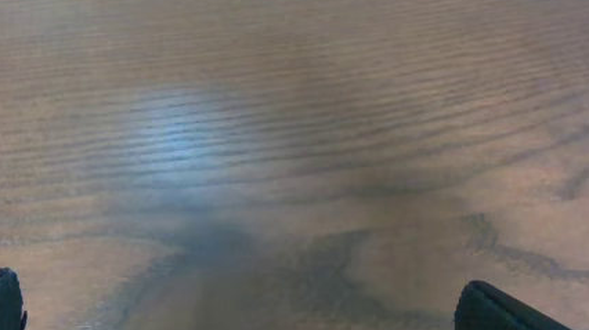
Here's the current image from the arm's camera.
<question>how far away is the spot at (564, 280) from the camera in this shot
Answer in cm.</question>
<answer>Looks like 21.2 cm.</answer>
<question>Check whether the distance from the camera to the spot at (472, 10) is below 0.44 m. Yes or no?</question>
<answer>yes</answer>
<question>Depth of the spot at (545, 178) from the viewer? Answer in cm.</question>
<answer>Estimated at 23.6 cm.</answer>
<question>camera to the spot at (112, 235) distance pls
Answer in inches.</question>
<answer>The camera is 7.4 in from the spot at (112, 235).</answer>
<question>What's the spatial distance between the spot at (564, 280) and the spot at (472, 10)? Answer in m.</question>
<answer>Around 0.166 m.</answer>
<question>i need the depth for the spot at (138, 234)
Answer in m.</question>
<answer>It's 0.190 m away.</answer>
